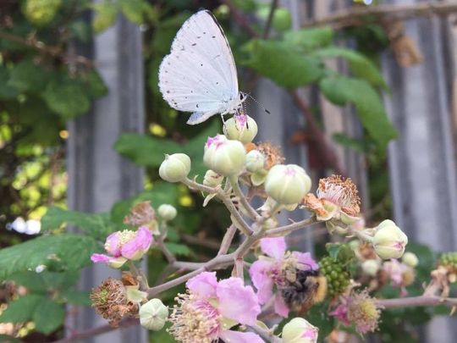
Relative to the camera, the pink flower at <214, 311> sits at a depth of 0.188 m.
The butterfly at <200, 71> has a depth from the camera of 0.220 m.
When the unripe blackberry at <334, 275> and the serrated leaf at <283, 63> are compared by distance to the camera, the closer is the unripe blackberry.
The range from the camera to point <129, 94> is 0.319 m.
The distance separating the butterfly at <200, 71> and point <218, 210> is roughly 0.137 m.
